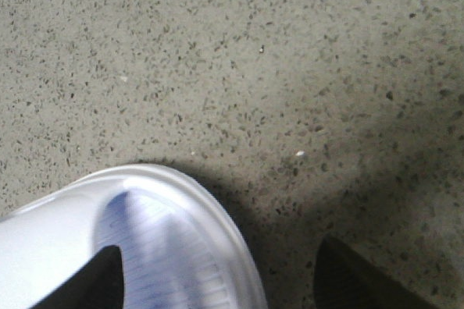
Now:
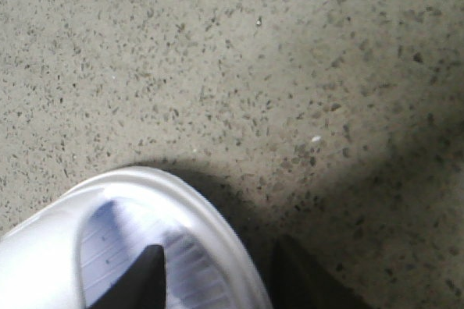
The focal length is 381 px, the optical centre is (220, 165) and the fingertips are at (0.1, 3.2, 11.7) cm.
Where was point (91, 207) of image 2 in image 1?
[110, 194]
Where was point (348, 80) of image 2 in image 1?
[331, 107]
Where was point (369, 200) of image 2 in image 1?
[339, 209]
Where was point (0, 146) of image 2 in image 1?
[5, 131]
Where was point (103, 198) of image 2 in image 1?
[122, 188]
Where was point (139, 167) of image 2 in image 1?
[147, 163]
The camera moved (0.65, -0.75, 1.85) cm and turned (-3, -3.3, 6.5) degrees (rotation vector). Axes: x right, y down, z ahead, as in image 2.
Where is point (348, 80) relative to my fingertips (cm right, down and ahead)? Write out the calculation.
Match in image 1: (331, 107)
Lens distortion: small
Corrected for the turn = (331, 107) rotated by (3, 3.3, -6.5) degrees = (348, 71)
Disparity in y = 71 − 80 = -9 px, too small to triangulate
Estimated depth ≈ 12.1 cm
Right of the camera = (x − centre x) × depth ÷ focal length = (348 − 220) × 12.1 ÷ 381 = 4.1 cm
Down from the camera = (y − centre y) × depth ÷ focal length = (80 − 165) × 12.1 ÷ 381 = -2.7 cm
From the fingertips = (right, down, depth) − fingertips = (4.1, -2.7, 12.1) − (0.1, 3.2, 11.7) = (4.0, -5.9, 0.4) cm
Between the fingers? no
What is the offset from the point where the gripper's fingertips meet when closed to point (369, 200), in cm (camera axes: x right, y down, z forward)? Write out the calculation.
Match in image 1: (339, 209)
Lens distortion: small
Corrected for the turn = (339, 209) rotated by (3, 3.3, -6.5) degrees = (366, 174)
Disparity in y = 174 − 200 = -26 px
Pixels from centre = 174 − 165 = 9 px
Depth = (focal length × move down − pixels from centre × move ahead) ÷ disparity = (381 × (-0.75) − 9 × 1.85) ÷ (-26) = (-285.75 − 16.65) ÷ (-26) = -302.4 ÷ (-26) = 11.6 cm
Right of the camera = (x − centre x) × depth ÷ focal length = (369 − 220) × 11.6 ÷ 381 = 4.5 cm
Down from the camera = (y − centre y) × depth ÷ focal length = (200 − 165) × 11.6 ÷ 381 = 1.1 cm
From the fingertips = (right, down, depth) − fingertips = (4.5, 1.1, 11.6) − (0.1, 3.2, 11.7) = (4.4, -2.1, -0.1) cm
Between the fingers? no
